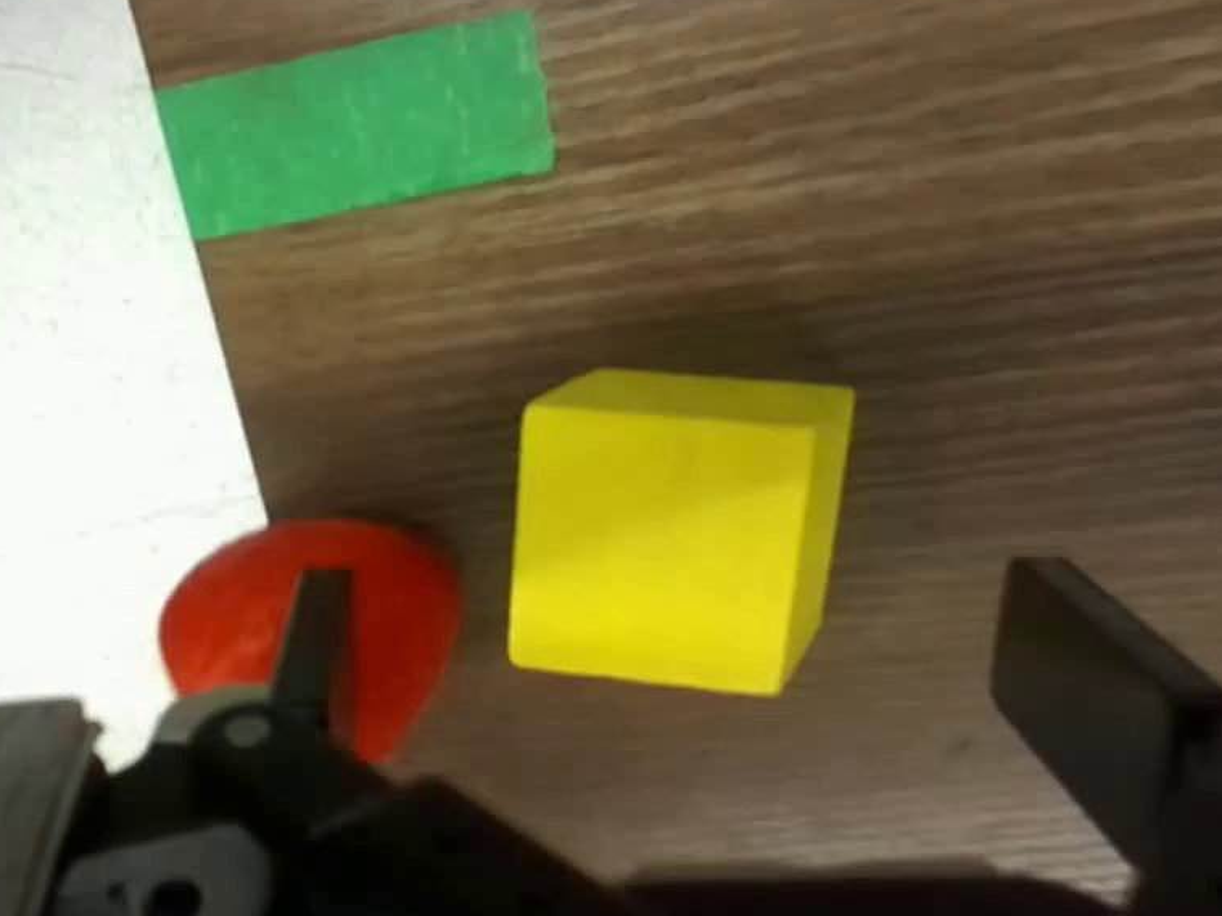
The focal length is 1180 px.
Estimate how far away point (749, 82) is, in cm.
17.0
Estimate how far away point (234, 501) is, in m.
0.971
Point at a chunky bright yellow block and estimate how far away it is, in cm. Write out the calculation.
Position in the image: (681, 466)
Endpoints: (665, 684), (690, 375)
Apparent span = √((690 - 665)² + (684 - 375)²) = 310 px
Actual span ≈ 4.4 cm
Depth = focal length × actual span / apparent span = 1180 × 4.4 / 310 = 16.7 cm
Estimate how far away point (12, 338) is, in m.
0.962
